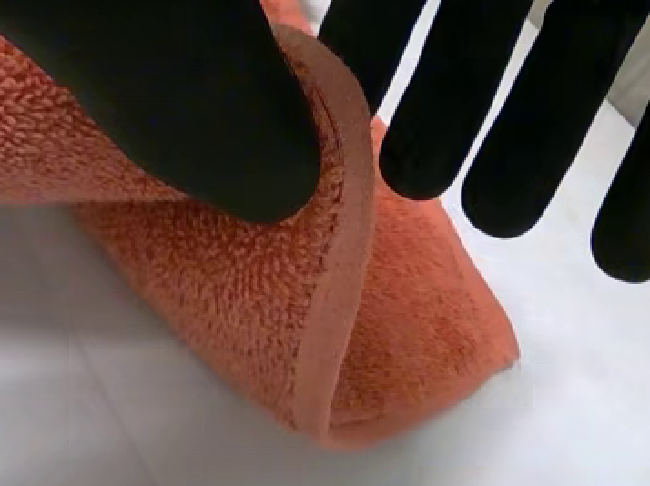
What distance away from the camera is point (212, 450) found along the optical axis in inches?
7.10

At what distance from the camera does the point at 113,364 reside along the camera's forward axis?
0.608 feet

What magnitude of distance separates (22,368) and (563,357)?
198 millimetres

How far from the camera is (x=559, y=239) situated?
354 mm

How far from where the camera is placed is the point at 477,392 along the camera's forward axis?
241mm

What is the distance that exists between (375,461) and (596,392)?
0.118 meters

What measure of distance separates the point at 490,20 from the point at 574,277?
0.763 feet

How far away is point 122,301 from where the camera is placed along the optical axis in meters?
0.200

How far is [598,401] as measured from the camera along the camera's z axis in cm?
27.0

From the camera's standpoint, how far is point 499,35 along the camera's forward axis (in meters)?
0.127

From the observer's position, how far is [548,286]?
1.038 ft

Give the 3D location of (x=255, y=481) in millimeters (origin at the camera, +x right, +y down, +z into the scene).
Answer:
(-17, 59, 180)

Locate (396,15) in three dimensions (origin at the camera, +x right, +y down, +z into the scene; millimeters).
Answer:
(13, -41, 130)

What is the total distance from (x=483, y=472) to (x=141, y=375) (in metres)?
0.106

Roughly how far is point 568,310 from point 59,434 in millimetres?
220

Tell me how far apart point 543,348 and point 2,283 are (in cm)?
19.3

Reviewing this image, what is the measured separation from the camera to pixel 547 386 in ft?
0.860

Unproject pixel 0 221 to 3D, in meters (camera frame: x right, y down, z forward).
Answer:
(-0.086, -0.006, 0.204)

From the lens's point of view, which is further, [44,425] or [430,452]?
[430,452]
